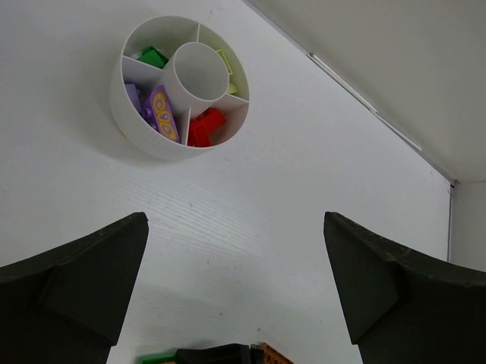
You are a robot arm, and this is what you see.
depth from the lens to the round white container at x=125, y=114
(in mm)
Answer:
298
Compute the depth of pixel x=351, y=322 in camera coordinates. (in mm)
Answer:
113
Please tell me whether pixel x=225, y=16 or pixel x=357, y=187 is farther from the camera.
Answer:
pixel x=357, y=187
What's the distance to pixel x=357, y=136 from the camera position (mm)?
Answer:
629
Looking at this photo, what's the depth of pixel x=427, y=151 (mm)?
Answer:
799
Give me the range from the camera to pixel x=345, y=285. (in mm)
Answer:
119
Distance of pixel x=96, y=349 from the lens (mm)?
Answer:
101
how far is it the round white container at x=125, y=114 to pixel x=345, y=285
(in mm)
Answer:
266
